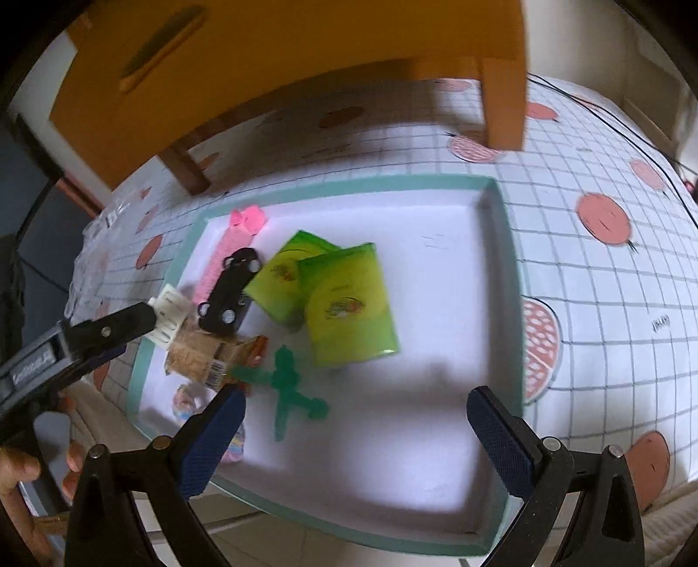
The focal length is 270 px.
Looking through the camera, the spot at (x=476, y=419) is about 9.6 cm away.
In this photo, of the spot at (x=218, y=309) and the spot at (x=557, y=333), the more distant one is the spot at (x=218, y=309).
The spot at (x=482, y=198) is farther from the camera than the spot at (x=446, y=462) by 5.4 cm.
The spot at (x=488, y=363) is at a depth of 13.7 cm.
